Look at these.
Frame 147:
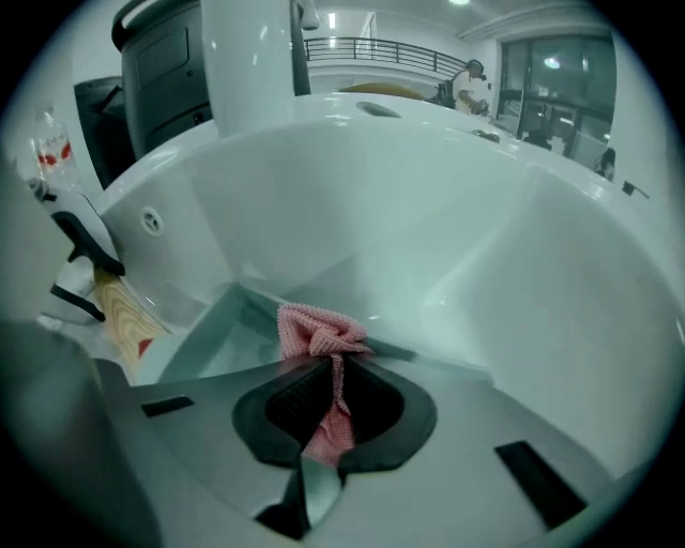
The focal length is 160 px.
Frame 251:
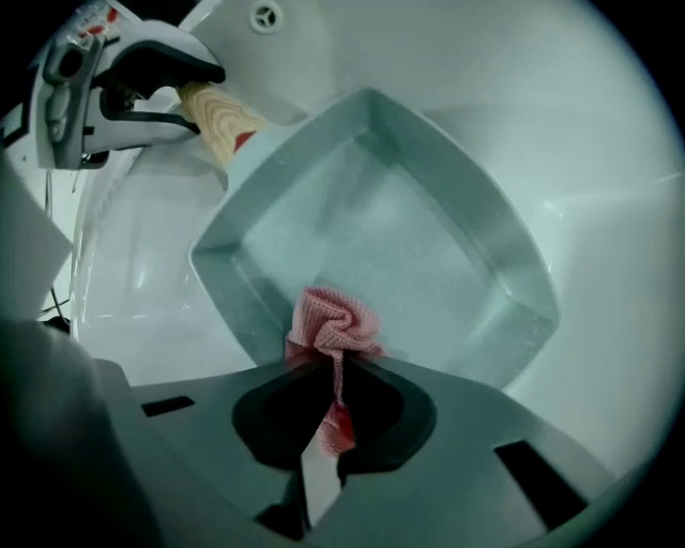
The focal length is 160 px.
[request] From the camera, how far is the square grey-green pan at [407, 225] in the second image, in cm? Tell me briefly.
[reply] It's roughly 10.3cm from the lens.
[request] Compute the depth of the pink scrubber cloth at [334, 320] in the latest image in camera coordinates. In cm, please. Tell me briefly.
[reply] The camera is 10.1cm from the pink scrubber cloth at [334, 320] in the latest image.
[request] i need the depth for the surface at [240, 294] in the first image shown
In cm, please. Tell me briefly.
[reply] About 11.3cm from the camera.
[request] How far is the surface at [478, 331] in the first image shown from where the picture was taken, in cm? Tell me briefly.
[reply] The camera is 9.7cm from the surface at [478, 331] in the first image shown.
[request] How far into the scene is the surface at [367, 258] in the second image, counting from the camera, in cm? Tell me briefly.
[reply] 10.8cm or so.
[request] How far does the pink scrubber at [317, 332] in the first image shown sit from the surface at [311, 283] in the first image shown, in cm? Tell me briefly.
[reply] Somewhere around 3.6cm.
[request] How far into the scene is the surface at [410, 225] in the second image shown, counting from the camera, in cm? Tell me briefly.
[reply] 10.3cm or so.
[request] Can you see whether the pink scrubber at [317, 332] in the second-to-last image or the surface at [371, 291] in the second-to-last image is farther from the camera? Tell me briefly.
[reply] The surface at [371, 291] in the second-to-last image is the farther one.
